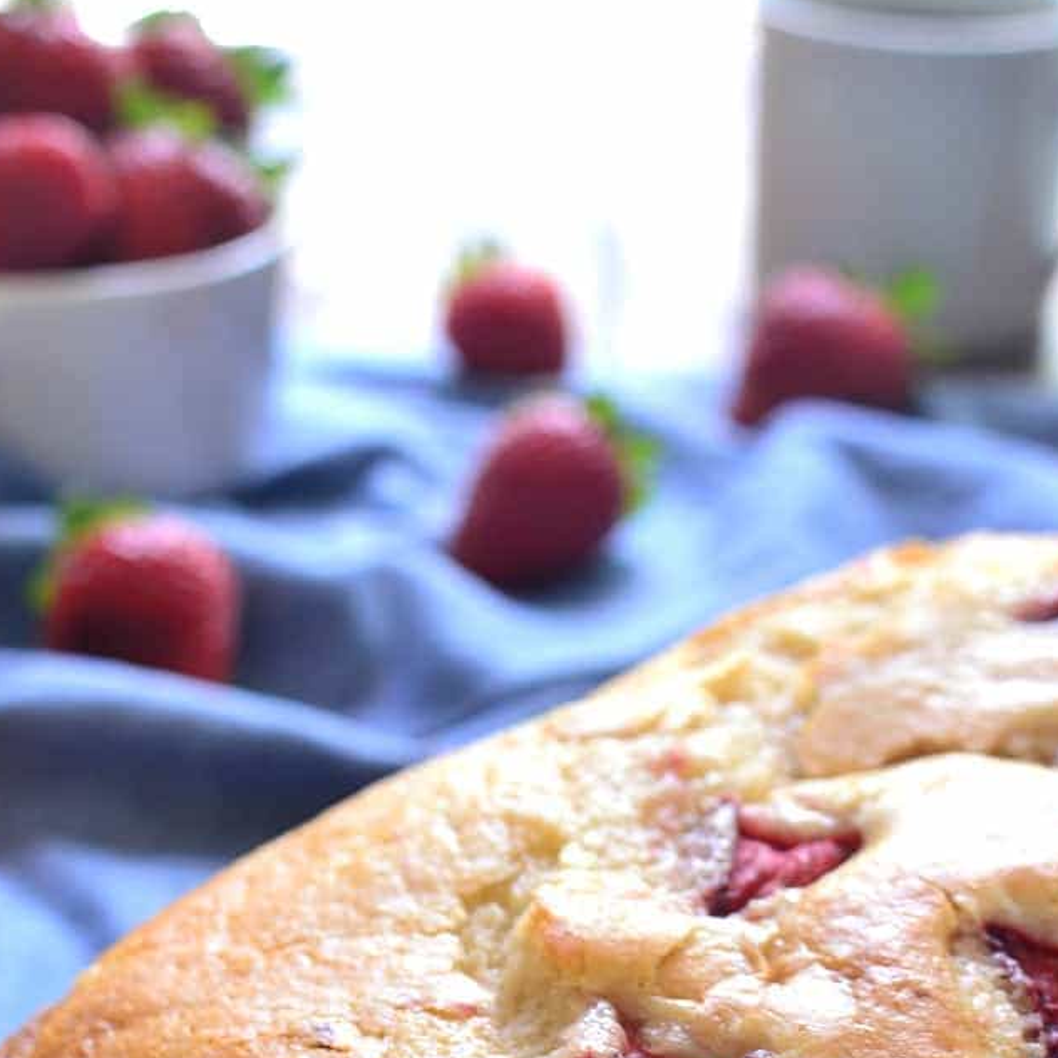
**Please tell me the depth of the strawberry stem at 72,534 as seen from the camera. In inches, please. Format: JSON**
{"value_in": 23.7}

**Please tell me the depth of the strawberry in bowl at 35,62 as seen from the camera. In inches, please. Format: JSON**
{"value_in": 24.9}

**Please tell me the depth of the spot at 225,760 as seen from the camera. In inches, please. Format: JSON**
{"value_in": 22.3}

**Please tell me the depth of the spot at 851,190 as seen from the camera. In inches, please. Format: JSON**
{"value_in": 27.0}

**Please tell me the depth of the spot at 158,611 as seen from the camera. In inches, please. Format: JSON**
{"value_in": 23.4}

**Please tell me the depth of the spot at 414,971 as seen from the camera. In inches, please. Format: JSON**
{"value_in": 17.0}

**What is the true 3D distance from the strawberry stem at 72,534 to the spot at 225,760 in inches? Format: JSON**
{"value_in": 2.4}

